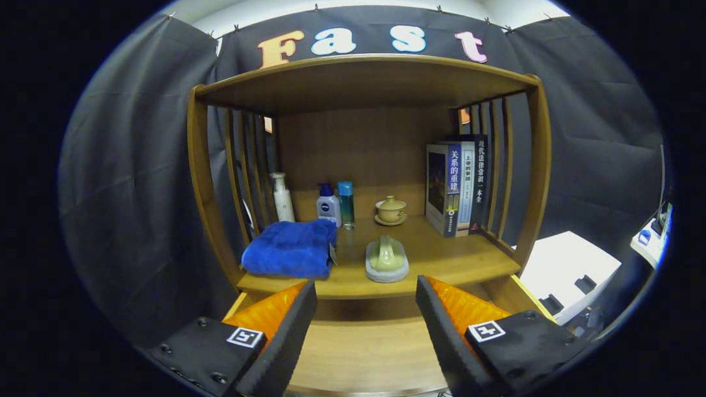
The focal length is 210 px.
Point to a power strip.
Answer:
(653, 236)

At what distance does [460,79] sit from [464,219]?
0.35 metres

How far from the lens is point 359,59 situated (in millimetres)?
226

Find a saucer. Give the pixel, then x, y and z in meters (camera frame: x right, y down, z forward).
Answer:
[383,223], at (0.085, 0.078, 0.571)

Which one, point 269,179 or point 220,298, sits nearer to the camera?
point 269,179

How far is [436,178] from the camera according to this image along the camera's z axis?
0.49 m

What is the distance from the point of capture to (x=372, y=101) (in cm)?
48.2

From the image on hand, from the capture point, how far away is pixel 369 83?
0.34m

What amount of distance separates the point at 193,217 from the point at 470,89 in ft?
4.10

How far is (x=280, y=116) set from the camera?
0.57 metres

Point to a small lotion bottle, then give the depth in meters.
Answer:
[328,203], 0.567 meters

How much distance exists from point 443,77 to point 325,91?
239 mm

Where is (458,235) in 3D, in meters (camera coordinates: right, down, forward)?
(0.253, 0.104, 0.450)

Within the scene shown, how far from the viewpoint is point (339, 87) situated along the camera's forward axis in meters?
0.36

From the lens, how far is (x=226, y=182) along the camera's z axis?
1.02m

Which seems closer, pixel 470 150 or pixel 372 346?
pixel 372 346

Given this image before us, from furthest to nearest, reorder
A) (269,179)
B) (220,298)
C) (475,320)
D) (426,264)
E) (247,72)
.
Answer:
(220,298), (269,179), (426,264), (247,72), (475,320)

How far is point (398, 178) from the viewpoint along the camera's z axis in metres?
0.61

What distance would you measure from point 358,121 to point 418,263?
466 mm

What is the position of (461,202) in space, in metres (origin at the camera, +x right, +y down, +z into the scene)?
(0.243, 0.012, 0.425)
